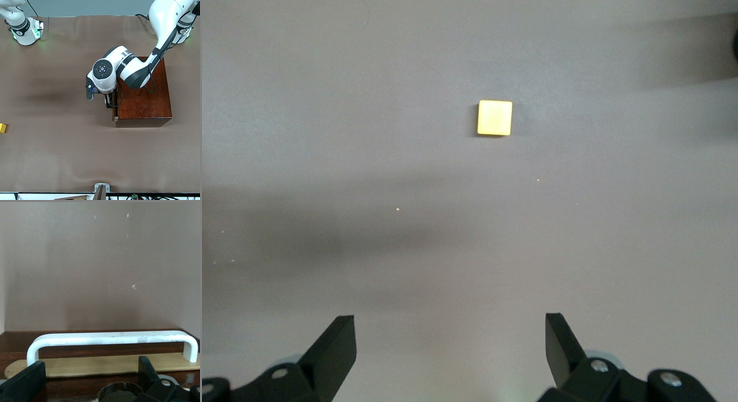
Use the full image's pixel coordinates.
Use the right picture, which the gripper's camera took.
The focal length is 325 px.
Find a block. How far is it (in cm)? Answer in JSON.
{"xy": [496, 118], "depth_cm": 48.9}
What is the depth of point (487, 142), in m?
0.538
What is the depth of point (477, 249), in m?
0.576
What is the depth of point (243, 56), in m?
0.502
